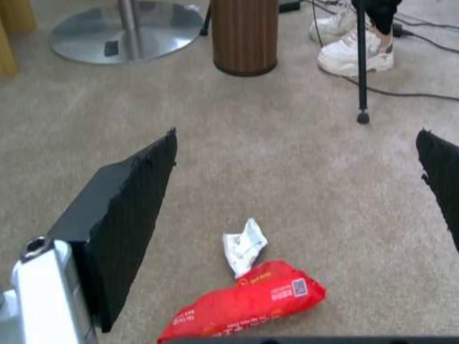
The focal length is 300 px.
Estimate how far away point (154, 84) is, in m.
0.910
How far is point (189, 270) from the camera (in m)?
0.503
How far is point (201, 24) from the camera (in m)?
1.256
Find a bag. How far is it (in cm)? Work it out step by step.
Location: (249, 301)
Edge pixels: (168, 323), (312, 277)
Span in the image = √((312 − 168)² + (323 − 277)²) = 151 px
True span ≈ 21.8 cm
Distance from the camera = focal length × true span / span in the image = 300 × 21.8 / 151 = 43.3 cm
